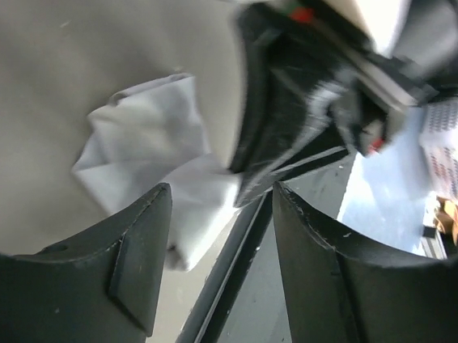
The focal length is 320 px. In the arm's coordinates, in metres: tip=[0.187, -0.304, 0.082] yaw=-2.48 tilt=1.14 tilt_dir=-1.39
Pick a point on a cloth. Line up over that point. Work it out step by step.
Cloth: pixel (148, 140)
Spot straight below the gripper: (176, 187)
Offset right in the picture: about 0.004 m
Offset up in the picture: about 0.028 m
Picture right, in the arm's axes = (cos(yaw), sin(yaw)) = (cos(-2.48), sin(-2.48)) = (-0.789, -0.614)
Picture up, in the arm's axes = (-sin(yaw), cos(yaw)) = (0.614, -0.789)
Move = offset right * picture right + offset up * picture up = 0.004 * (-0.789, -0.614) + 0.028 * (0.614, -0.789) = (0.014, -0.025) m
Target = tip + move = (0.187, -0.304) + (0.014, -0.025) = (0.201, -0.329) m
Length of the move = sqrt(0.014^2 + (-0.025)^2) = 0.029 m
Lined up to begin with (within 0.02 m)? 0.029 >= 0.02, so no
